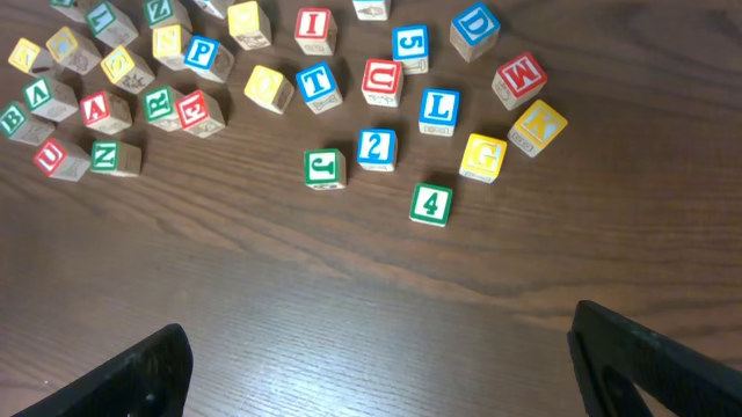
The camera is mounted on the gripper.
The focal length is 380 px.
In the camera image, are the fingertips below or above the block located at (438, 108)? Below.
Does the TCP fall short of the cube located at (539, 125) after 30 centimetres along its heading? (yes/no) No.
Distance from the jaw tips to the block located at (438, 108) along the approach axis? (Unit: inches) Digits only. 9.7
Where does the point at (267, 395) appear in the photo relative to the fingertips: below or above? Below.
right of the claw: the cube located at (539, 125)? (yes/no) Yes.
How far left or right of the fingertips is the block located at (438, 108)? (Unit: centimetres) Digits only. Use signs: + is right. +5.8
